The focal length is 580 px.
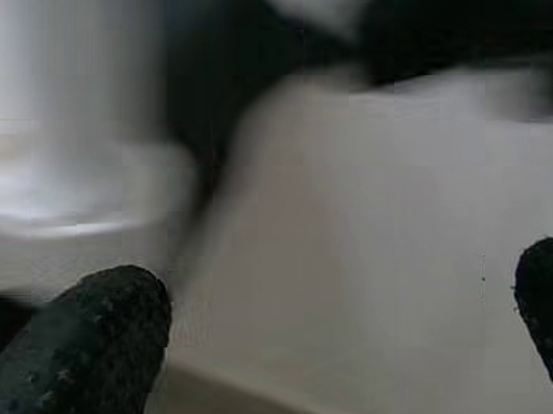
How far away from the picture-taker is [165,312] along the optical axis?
102 millimetres

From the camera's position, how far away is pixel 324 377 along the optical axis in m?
0.834

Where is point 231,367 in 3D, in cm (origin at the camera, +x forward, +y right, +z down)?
(88.0, -6.8, 24.7)

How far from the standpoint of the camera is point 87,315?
0.077m

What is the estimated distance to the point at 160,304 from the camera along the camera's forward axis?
3.87 inches

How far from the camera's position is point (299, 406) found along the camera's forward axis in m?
0.883

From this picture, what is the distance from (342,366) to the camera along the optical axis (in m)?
0.810

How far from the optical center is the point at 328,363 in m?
0.814

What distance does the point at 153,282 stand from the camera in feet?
0.320

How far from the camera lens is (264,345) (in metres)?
0.828
